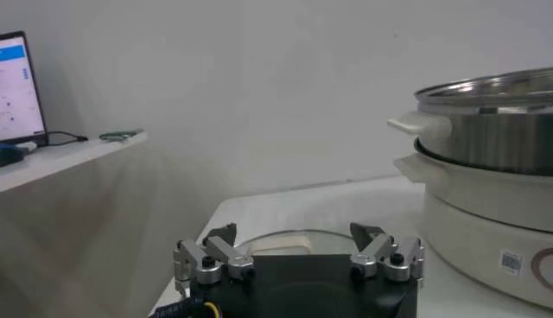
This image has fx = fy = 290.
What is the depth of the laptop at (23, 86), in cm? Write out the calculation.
Physical size ≈ 24.3 cm
Endpoints: (23, 32), (23, 137)
Size in pixels = 137 − 32 = 105 px
Depth = focal length × physical size / size in pixels = 290 × 24.3 / 105 = 67.1 cm
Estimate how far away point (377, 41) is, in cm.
62.1
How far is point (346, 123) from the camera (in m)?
0.677
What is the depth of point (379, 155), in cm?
69.1
